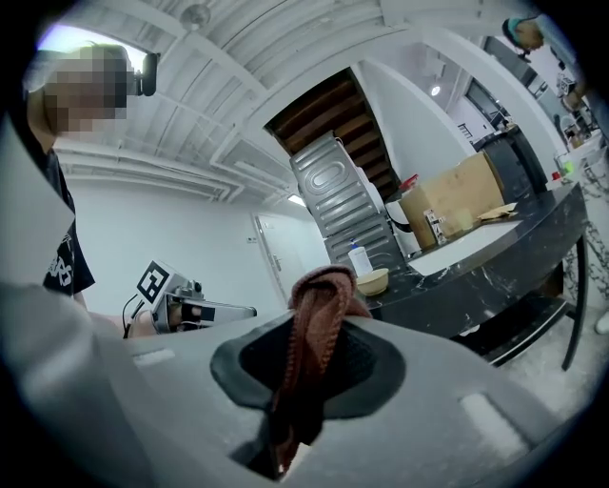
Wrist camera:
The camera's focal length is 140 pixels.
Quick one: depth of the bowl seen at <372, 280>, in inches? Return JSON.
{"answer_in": 14.7}
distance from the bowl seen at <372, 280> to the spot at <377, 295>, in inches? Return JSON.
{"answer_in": 1.9}
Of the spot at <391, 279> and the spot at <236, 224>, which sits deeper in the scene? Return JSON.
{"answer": "spot at <236, 224>"}
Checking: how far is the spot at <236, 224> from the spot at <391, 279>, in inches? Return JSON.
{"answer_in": 97.2}
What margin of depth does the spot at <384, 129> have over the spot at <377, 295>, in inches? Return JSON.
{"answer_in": 51.1}
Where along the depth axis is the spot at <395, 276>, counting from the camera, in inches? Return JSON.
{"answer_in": 17.9}
